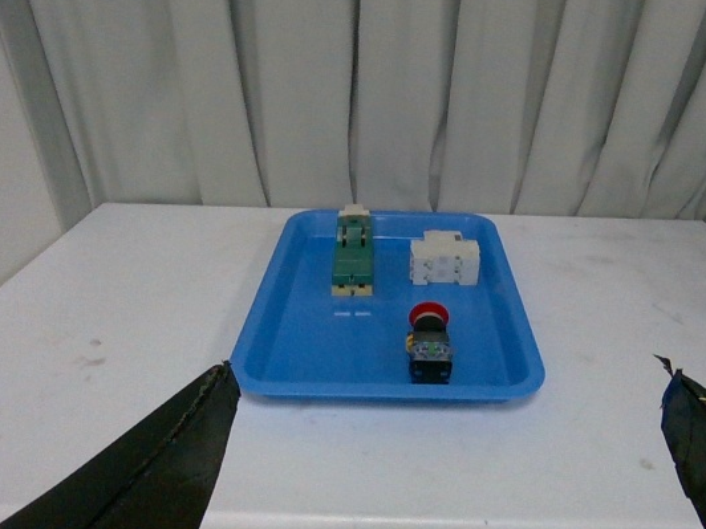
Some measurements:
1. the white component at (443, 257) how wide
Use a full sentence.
The white component at (443, 257) has a width of 3.0 inches.
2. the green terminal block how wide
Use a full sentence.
The green terminal block has a width of 1.6 inches.
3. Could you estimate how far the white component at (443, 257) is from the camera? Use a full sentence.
The white component at (443, 257) has a depth from the camera of 22.9 inches.
